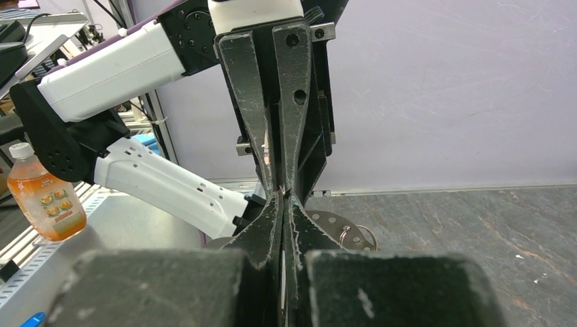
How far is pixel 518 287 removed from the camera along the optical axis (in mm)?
434

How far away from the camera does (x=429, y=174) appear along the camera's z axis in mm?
714

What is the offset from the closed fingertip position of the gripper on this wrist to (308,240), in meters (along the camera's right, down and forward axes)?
(0.008, 0.005, -0.067)

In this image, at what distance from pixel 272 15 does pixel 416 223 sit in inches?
20.03

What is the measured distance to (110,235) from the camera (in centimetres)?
60.5

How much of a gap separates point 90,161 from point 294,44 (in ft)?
1.038

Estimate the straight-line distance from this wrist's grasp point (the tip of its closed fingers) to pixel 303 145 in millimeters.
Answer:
61

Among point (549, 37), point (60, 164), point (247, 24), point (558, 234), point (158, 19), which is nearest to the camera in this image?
point (247, 24)

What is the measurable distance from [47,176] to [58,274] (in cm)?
17.8

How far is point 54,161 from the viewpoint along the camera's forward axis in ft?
1.160

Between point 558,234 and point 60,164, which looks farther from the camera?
point 558,234

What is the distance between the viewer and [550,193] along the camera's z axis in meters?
0.606

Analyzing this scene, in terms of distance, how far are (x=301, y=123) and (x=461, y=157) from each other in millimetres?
651

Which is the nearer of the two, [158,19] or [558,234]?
[158,19]

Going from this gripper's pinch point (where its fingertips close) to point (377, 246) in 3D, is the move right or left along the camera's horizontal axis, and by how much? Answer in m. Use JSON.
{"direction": "right", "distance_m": 0.164}

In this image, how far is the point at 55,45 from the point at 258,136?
372mm

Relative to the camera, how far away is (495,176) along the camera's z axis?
70.7cm

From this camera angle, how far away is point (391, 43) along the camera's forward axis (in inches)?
22.54

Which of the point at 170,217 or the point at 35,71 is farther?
the point at 170,217

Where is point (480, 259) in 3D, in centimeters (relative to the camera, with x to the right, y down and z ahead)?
(31.9, 15.7, 48.0)

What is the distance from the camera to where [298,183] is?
0.592 ft

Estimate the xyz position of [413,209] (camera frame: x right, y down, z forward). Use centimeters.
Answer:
(25.8, 9.2, 59.9)

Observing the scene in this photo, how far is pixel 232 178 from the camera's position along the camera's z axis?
0.750m

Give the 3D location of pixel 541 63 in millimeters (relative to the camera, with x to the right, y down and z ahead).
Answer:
(500, -198, 574)

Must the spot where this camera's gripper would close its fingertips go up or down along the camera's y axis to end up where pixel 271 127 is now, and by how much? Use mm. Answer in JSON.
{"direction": "up", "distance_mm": 40}

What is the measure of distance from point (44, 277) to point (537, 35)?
1.009 meters

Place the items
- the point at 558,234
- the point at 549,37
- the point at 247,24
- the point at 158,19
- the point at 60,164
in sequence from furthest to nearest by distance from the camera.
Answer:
the point at 549,37 → the point at 558,234 → the point at 60,164 → the point at 158,19 → the point at 247,24
